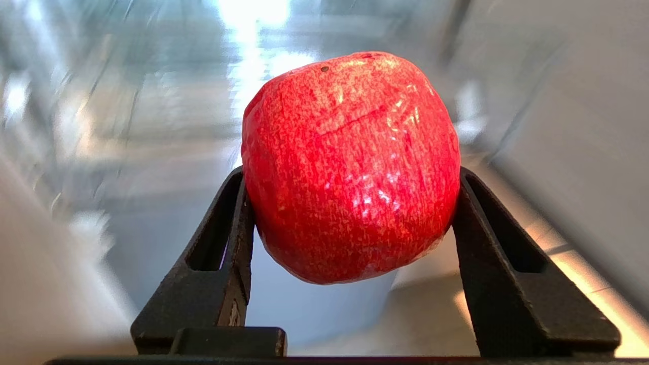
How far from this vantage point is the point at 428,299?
1.134 metres

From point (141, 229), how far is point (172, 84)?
219mm

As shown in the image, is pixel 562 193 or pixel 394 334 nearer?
pixel 562 193

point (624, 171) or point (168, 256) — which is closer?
point (624, 171)

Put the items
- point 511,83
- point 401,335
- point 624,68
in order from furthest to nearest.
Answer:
point 401,335, point 511,83, point 624,68

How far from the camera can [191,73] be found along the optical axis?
44.5 centimetres

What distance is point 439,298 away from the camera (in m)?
1.141

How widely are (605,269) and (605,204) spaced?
0.205ft

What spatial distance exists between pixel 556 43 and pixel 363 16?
11.31 inches

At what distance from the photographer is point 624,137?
10.50 inches

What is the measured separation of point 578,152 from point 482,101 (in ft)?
0.426

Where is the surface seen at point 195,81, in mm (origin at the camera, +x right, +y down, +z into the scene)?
(-174, -136, 445)

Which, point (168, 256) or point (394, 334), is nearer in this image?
point (168, 256)

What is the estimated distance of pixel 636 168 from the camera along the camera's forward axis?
26.3 cm

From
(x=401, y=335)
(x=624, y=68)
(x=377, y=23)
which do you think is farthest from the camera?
(x=401, y=335)

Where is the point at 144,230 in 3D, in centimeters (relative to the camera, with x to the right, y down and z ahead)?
(-26.7, 7.3, 48.6)

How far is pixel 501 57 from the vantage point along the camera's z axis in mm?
368

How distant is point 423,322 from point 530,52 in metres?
0.959

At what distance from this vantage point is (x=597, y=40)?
10.79 inches

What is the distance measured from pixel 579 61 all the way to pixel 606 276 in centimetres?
20.0

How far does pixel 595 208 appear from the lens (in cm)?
29.7

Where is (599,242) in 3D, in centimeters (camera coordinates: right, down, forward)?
(25.8, 5.7, 29.8)

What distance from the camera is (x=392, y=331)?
1044mm
